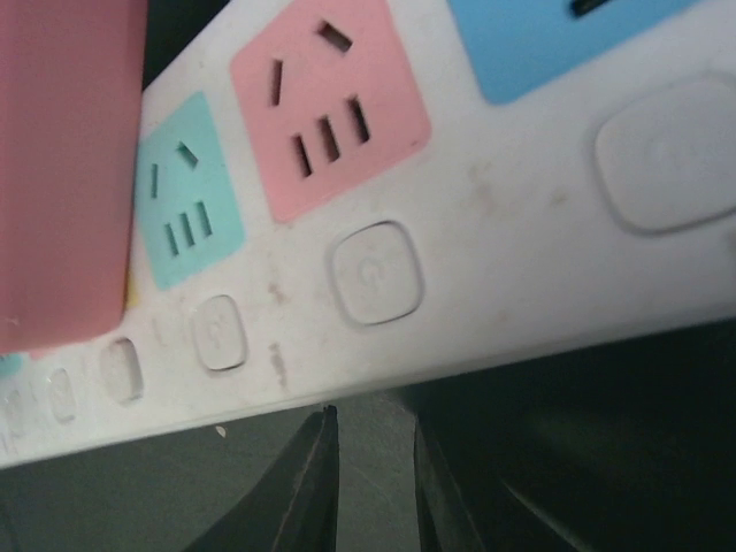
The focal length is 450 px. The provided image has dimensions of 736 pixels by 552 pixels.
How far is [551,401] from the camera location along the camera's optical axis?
86 millimetres

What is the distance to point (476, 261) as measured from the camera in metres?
0.06

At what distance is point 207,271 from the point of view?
99 mm

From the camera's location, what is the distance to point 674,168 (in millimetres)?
49

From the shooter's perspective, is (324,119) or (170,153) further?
(170,153)

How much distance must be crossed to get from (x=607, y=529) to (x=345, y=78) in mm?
93

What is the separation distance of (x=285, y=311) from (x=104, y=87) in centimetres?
6.5

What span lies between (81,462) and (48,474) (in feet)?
0.14

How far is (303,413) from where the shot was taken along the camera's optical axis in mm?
124

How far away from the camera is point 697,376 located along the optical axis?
0.07 meters

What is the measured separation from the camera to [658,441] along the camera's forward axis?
0.254 ft

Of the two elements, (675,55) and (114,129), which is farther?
(114,129)

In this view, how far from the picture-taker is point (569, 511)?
0.282 ft

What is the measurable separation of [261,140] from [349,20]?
1.04 inches

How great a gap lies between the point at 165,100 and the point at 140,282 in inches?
1.73

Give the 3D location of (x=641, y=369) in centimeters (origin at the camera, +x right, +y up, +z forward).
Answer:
(4.8, -1.6, 7.7)

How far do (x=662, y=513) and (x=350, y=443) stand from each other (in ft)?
0.22

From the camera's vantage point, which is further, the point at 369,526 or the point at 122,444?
the point at 122,444

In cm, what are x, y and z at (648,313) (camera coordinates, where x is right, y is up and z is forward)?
(3.3, -0.4, 5.2)

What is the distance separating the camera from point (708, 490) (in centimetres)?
7.4

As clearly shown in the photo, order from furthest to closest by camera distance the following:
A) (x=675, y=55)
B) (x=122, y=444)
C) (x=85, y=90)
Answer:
(x=122, y=444) → (x=85, y=90) → (x=675, y=55)

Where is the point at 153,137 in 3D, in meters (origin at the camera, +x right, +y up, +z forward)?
(-0.049, 0.033, 0.104)

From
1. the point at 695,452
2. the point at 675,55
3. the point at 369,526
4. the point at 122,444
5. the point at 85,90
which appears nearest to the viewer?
the point at 675,55
